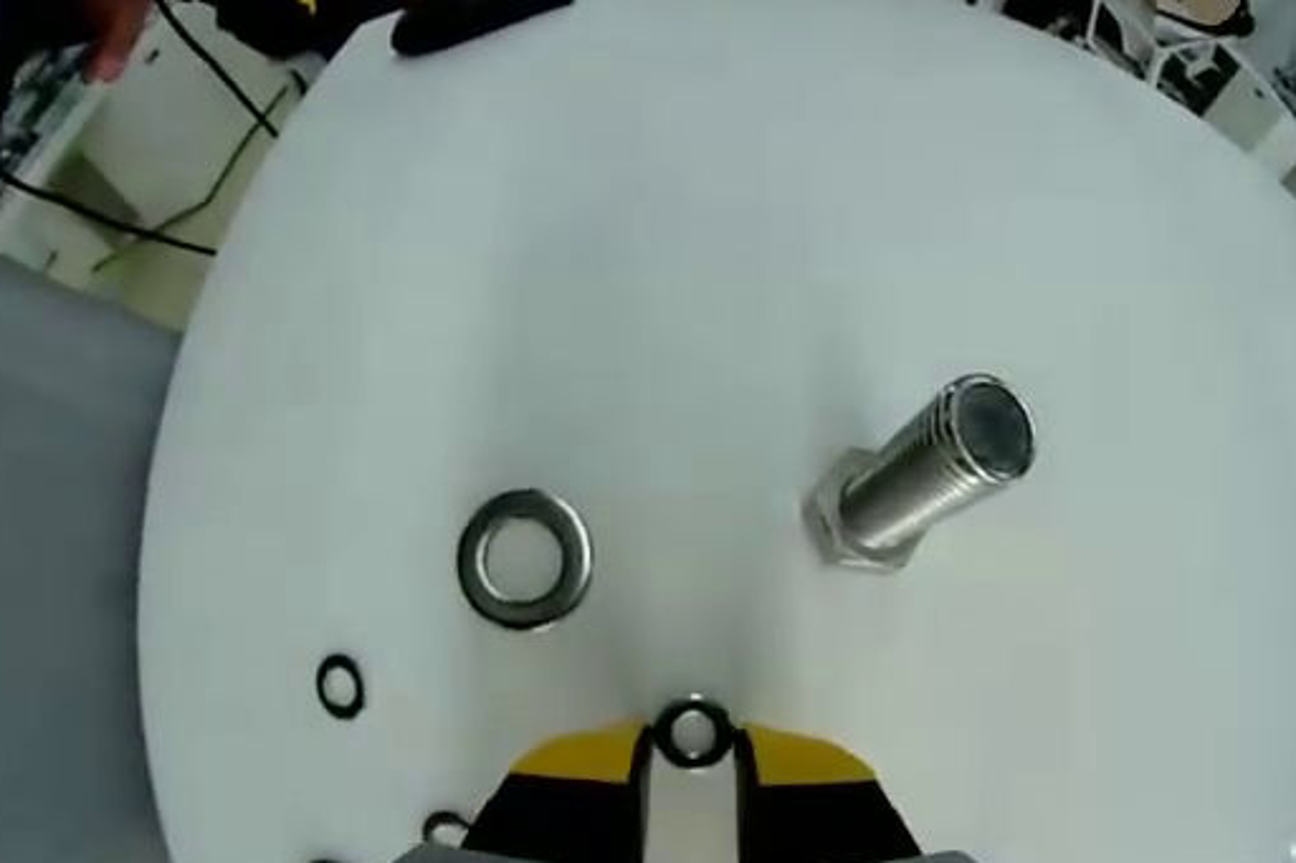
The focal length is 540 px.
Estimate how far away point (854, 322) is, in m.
0.15
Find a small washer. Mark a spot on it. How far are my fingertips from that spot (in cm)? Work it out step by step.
Where the fingertips would meet: at (685, 743), depth ≈ 12.5 cm
Small washer: at (517, 504), depth ≈ 13.5 cm
Forward = object depth - fingertip depth = 13.5 - 12.5 = 1.0 cm
Right of the fingertips ≈ -4.3 cm
Down from the fingertips ≈ -6.0 cm
Straight-line distance = √(forward² + right² + down²) = √(1.0² + (-4.3)² + (-6.0)²) = 7.4 cm
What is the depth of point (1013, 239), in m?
0.16
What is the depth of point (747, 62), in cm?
18.6
